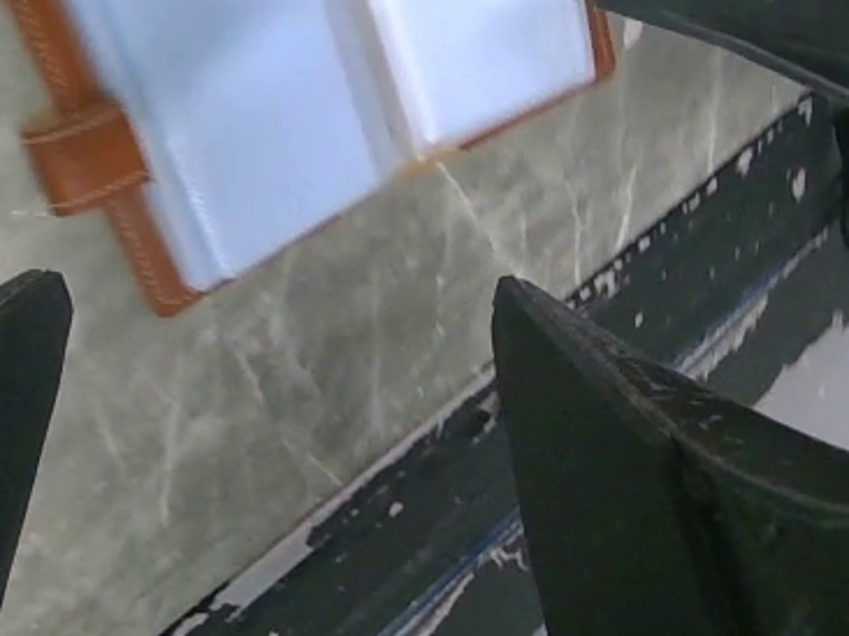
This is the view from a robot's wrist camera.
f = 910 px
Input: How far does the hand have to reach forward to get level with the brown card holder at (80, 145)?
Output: 54mm from the fingertips.
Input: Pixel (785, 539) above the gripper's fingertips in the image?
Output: No.
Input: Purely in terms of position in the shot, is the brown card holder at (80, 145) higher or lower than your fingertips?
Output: In the shot, the brown card holder at (80, 145) appears higher than the fingertips.
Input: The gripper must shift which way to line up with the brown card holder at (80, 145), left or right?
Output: Easy: left.
